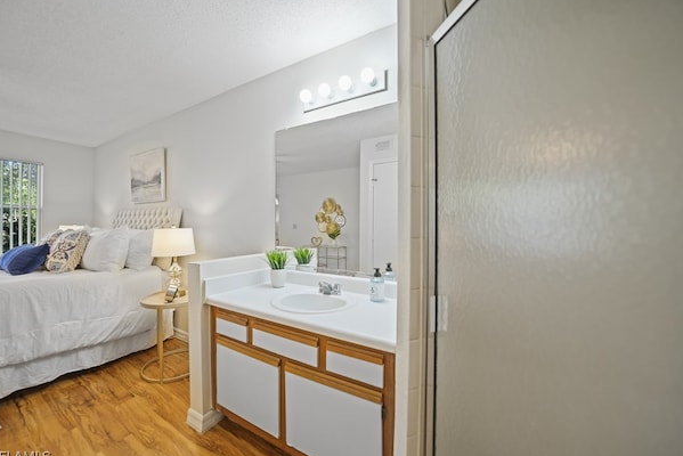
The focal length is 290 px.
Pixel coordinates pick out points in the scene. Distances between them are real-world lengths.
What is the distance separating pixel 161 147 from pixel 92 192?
83.8 inches

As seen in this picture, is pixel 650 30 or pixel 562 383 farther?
pixel 562 383

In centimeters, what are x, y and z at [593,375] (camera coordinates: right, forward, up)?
(38, 44, -23)

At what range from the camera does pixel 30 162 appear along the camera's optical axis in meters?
3.72

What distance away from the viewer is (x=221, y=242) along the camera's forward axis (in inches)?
101

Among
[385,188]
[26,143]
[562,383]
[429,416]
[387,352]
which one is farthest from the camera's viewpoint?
[26,143]

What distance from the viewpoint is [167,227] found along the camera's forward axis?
9.66 feet

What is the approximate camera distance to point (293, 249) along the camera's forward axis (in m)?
2.04

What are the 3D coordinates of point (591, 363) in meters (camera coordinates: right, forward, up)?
(0.38, 0.45, -0.21)

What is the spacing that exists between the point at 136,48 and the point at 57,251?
184cm

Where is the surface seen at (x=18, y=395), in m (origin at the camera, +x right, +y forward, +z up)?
(-2.27, 1.98, -1.18)

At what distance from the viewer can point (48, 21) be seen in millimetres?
1638

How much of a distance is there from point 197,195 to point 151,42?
4.31 feet

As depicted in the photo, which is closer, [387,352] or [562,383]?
[562,383]

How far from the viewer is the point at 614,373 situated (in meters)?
0.42

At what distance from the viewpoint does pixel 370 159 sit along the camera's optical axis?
66.8 inches

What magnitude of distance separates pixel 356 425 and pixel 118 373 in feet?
7.27

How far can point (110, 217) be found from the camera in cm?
396

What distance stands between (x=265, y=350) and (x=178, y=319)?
2.07 m

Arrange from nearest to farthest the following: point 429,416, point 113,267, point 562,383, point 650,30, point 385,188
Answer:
point 650,30 → point 562,383 → point 429,416 → point 385,188 → point 113,267

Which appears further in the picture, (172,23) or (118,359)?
(118,359)

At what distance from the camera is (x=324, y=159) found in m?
1.89

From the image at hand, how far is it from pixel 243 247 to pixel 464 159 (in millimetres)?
2065
